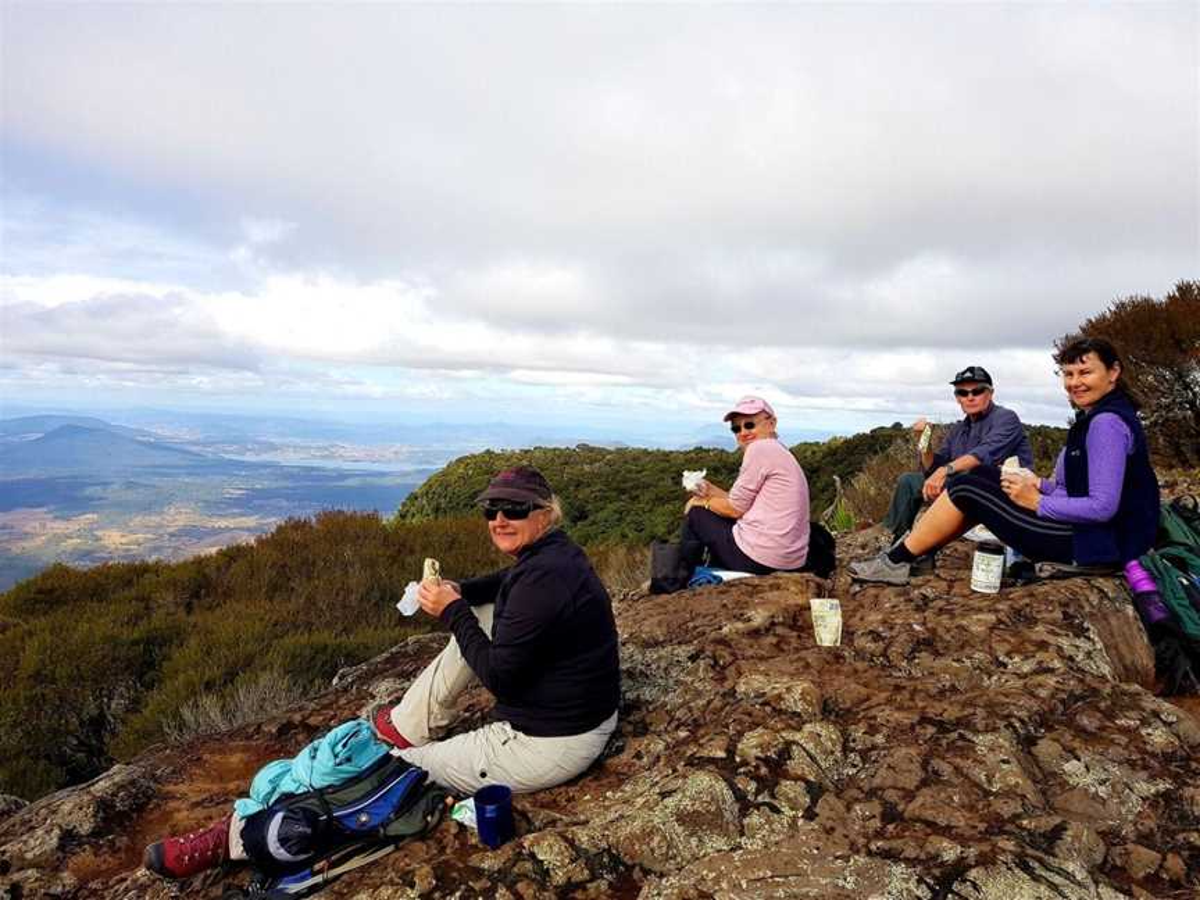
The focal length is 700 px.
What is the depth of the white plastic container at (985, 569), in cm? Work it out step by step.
Edges: (990, 544), (984, 593)
True span across the view ≈ 31.6 cm
Apparent span = √((990 - 984)² + (593 - 544)²) = 49 px
Distance from the camera = focal length · true span / apparent span = 700 · 31.6 / 49 = 451.4 cm
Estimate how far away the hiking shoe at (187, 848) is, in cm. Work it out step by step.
Edges: (145, 867), (229, 838)
True span across the view ≈ 37.0 cm
Apparent span = √((229 - 145)² + (867 - 838)²) = 89 px
Distance from the camera = focal length · true span / apparent span = 700 · 37.0 / 89 = 291.0 cm
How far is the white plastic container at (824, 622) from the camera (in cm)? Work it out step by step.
Edges: (824, 598), (829, 647)
True span across the view ≈ 29.6 cm
Apparent span = √((829 - 824)² + (647 - 598)²) = 49 px
Distance from the camera = focal length · true span / apparent span = 700 · 29.6 / 49 = 422.9 cm
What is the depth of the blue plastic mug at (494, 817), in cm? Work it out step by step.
Edges: (490, 785), (497, 848)
True span across the view ≈ 23.9 cm
Apparent span = √((497 - 490)² + (848 - 785)²) = 63 px
Distance from the camera = focal length · true span / apparent span = 700 · 23.9 / 63 = 265.6 cm
